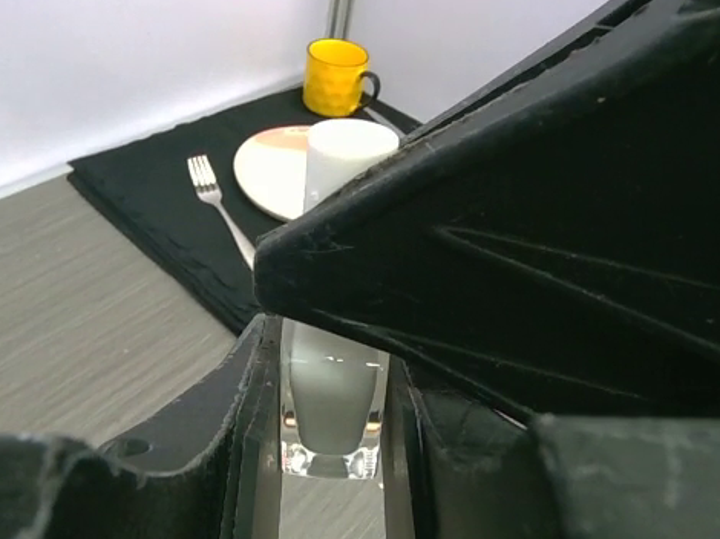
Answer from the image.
Operator: the camera and pixel x=206, y=408 less than 6 cm apart? Yes or no?
Robot: no
Operator: Quick one: pixel x=57, y=150 or pixel x=261, y=254, which is farther out from the camera?
Robot: pixel x=57, y=150
Operator: Who's farther from the camera here, pixel x=517, y=409 or pixel x=141, y=98?
Robot: pixel x=141, y=98
